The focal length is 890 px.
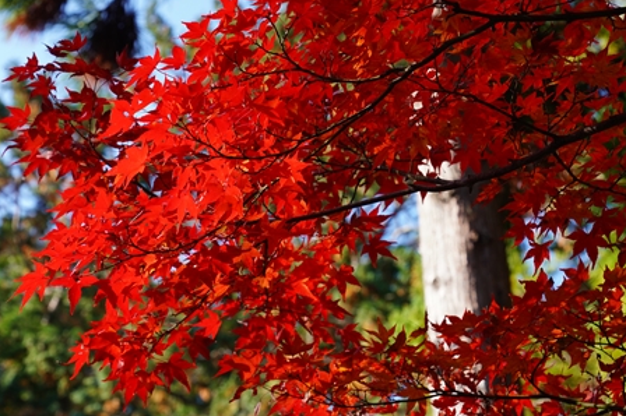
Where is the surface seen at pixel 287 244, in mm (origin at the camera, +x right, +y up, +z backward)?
(-69, -98, -2352)

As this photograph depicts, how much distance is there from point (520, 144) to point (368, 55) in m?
0.57

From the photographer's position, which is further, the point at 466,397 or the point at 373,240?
the point at 373,240

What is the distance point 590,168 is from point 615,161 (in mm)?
145

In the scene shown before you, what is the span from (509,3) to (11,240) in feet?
40.2

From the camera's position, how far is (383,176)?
2364 mm

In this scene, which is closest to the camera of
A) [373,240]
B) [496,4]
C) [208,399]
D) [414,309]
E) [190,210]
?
[190,210]

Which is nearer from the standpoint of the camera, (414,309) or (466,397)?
(466,397)

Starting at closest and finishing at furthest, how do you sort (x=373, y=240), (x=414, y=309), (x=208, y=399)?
(x=373, y=240)
(x=414, y=309)
(x=208, y=399)

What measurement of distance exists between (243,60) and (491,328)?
0.92m

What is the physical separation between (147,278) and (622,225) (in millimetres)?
1184

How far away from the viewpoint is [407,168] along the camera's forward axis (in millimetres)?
2512

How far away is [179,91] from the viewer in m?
1.98

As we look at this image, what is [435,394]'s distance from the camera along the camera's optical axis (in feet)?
6.79

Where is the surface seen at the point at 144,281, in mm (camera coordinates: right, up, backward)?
(-411, -179, -2148)

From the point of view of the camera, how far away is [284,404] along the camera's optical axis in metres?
2.33

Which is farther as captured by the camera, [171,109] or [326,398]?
[326,398]

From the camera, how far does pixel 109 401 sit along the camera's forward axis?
10.4 m

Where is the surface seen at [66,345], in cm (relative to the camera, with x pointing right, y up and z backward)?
(-291, -163, -1031)

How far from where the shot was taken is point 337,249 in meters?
2.50

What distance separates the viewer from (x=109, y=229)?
208 centimetres

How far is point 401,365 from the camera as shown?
7.52ft

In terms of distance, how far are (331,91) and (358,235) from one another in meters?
0.53
